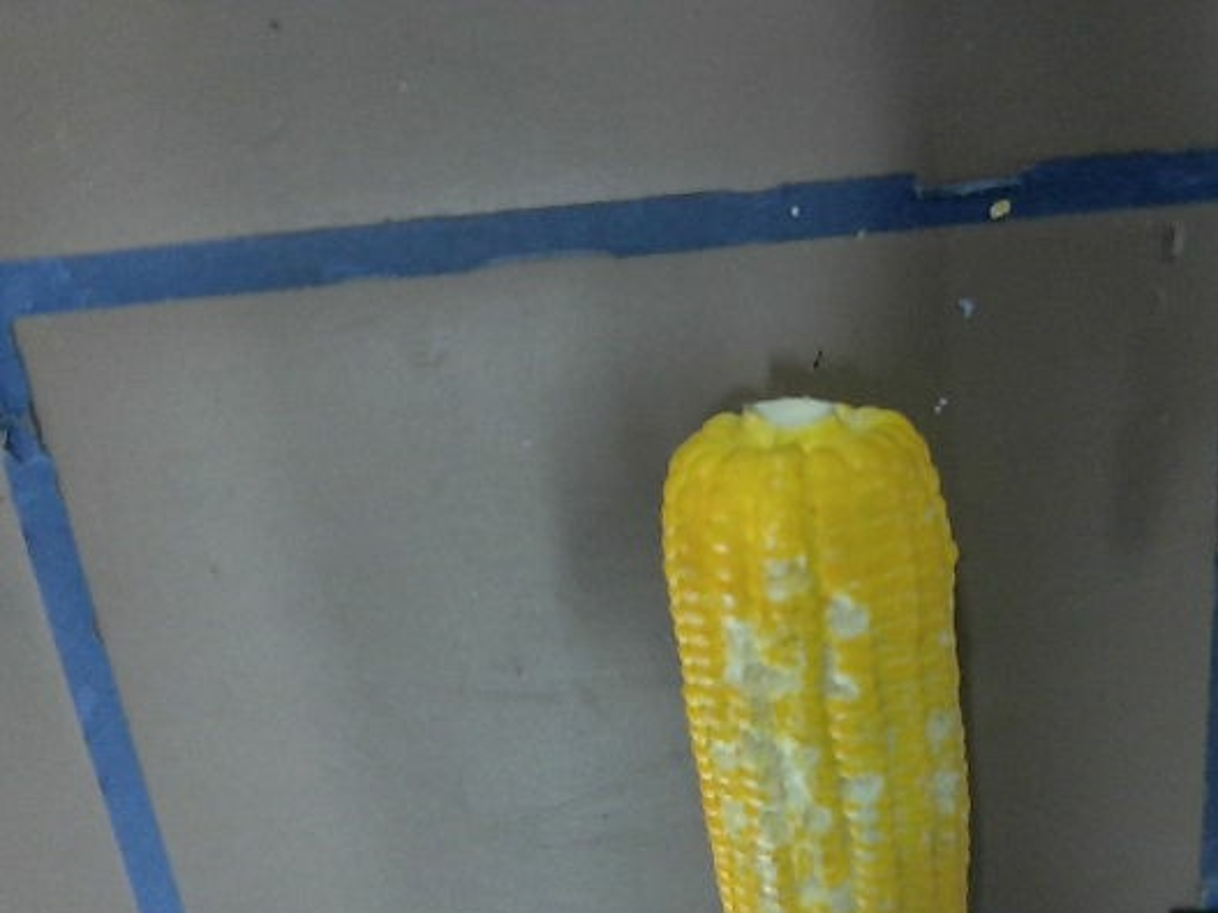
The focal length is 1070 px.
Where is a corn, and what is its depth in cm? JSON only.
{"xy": [810, 548], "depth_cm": 17.3}
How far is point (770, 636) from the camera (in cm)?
17.6
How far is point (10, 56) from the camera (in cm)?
19.5
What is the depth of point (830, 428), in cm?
17.7
